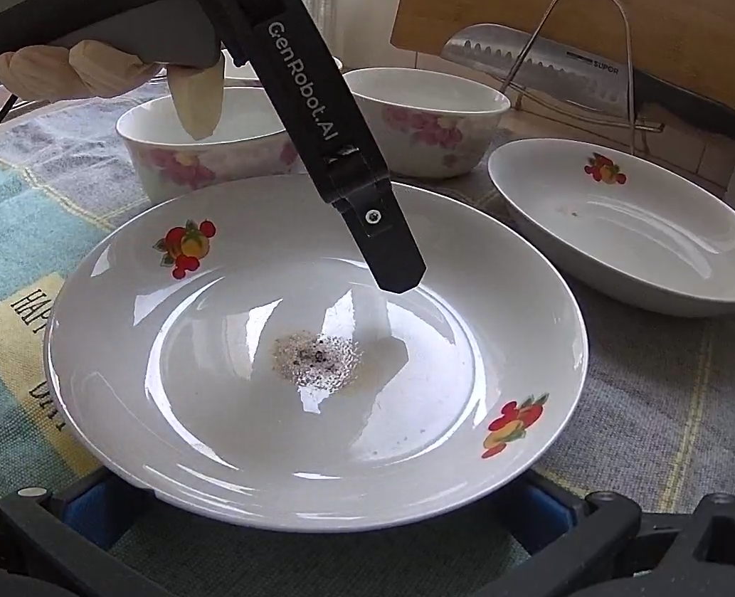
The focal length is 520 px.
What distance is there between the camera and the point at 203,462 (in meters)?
0.132

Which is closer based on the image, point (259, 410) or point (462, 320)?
point (259, 410)

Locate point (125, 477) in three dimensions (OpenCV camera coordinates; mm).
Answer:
(-51, 37, 99)

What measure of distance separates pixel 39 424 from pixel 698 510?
0.618ft

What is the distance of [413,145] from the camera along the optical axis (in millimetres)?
300

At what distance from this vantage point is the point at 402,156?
0.309 metres

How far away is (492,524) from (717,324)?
0.183m

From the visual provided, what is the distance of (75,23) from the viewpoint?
14.4 centimetres

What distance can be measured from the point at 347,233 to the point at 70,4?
139 mm

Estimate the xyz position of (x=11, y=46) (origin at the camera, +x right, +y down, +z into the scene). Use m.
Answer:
(-0.123, -0.094, 0.142)

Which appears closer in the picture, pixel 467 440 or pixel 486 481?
pixel 486 481

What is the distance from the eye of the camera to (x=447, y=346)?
0.582 feet

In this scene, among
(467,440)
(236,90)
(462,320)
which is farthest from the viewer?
(236,90)

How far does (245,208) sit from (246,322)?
58 millimetres

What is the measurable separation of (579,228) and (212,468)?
0.801 ft

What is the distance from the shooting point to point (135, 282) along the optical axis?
6.80 inches

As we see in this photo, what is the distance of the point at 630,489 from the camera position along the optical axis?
15.3 cm

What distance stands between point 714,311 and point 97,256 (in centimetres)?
25.1

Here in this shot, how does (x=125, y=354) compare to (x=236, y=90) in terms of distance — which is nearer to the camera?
(x=125, y=354)

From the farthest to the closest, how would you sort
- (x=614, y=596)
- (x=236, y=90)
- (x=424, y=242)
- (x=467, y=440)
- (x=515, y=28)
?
1. (x=515, y=28)
2. (x=236, y=90)
3. (x=424, y=242)
4. (x=467, y=440)
5. (x=614, y=596)

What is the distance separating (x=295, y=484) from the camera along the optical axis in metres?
0.132

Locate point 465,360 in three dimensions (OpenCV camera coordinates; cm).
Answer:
(3.3, 2.0, 17.3)

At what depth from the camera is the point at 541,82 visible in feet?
1.377
